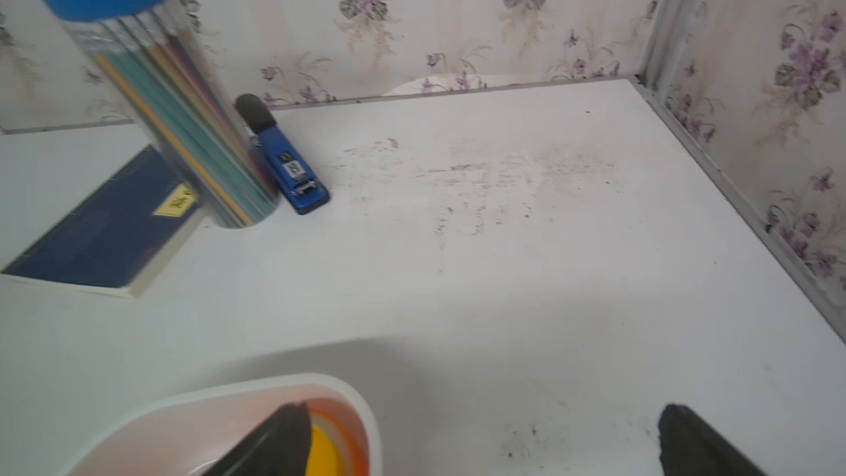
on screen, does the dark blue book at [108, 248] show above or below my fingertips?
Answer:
above
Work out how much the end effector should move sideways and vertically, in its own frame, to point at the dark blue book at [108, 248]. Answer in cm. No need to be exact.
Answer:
left 34 cm, then down 9 cm
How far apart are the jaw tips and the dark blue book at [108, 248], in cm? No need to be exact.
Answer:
~42 cm
